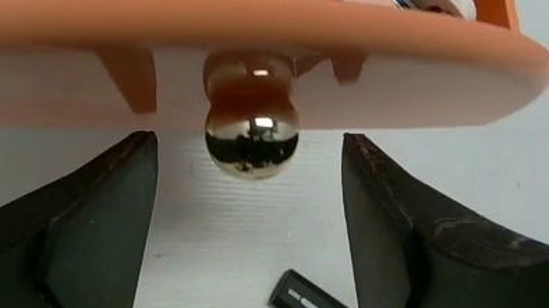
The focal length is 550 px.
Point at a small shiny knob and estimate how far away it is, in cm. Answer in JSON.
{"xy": [251, 120], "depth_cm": 11.7}
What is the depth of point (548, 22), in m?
0.483
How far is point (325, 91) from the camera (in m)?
0.134
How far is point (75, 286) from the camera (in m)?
0.089
